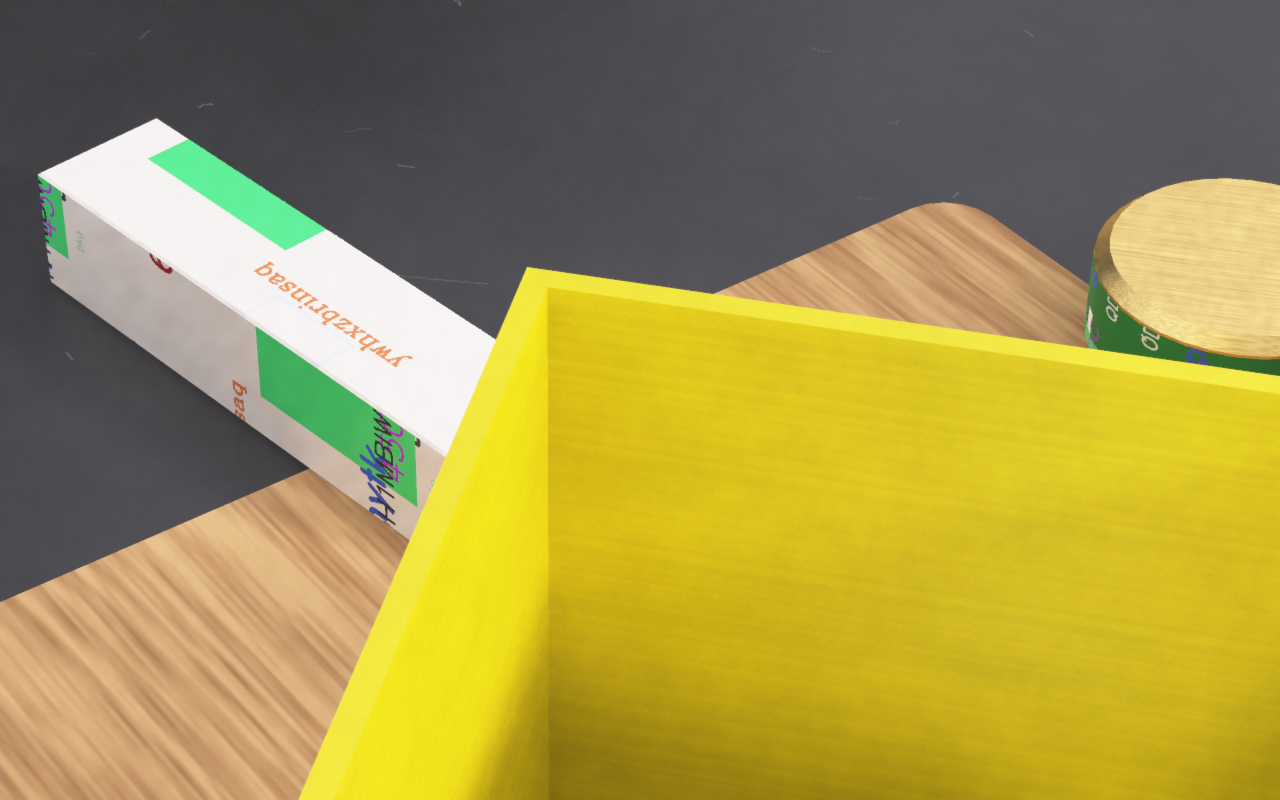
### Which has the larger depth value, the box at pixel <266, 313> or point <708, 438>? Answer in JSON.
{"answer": "box at pixel <266, 313>"}

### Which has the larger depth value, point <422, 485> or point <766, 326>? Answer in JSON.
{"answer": "point <422, 485>"}

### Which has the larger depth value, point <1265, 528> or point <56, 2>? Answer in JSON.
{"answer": "point <56, 2>"}

